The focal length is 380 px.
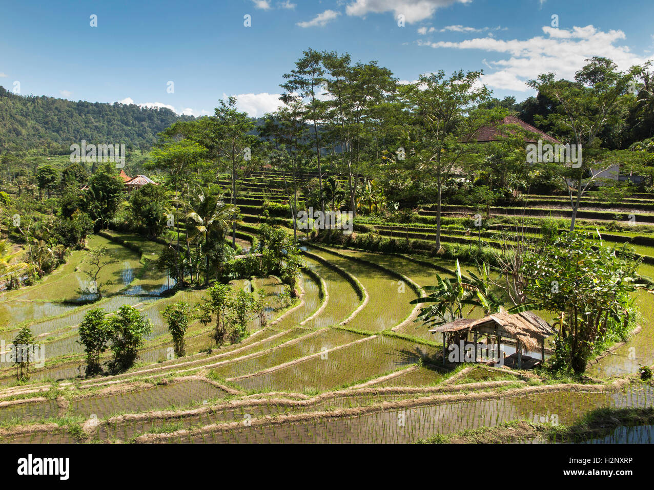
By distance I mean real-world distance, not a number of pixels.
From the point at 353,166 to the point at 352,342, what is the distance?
18.7 meters

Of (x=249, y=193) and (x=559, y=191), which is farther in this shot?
(x=249, y=193)

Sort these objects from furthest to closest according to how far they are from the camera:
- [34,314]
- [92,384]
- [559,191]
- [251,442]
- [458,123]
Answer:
[559,191] → [458,123] → [34,314] → [92,384] → [251,442]

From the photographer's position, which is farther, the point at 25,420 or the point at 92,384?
the point at 92,384

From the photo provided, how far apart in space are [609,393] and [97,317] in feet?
39.1

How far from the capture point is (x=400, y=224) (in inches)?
1112

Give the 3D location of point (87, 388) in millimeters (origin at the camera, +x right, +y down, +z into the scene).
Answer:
(-5378, 3220, 8464)

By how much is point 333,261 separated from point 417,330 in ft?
37.5

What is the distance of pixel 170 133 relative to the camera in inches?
1094

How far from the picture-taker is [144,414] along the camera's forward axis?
7.11 metres

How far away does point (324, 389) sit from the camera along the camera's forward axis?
8.70 meters

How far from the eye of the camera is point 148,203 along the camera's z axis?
34165 millimetres

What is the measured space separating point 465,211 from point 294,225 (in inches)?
523

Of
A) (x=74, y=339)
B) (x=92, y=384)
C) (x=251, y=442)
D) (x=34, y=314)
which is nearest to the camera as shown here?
(x=251, y=442)

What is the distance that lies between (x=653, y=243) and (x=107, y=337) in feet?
78.8

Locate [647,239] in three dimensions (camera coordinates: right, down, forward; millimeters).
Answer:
(16158, -261, 19179)

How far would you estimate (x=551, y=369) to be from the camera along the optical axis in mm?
9068

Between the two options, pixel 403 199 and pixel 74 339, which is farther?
pixel 403 199

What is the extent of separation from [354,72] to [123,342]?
941 inches

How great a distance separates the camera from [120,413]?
7.29 m

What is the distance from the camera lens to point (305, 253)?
87.1ft

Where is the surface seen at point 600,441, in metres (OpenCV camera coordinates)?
(4.46, 3.20, 6.18)

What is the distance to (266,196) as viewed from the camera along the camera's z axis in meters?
43.5
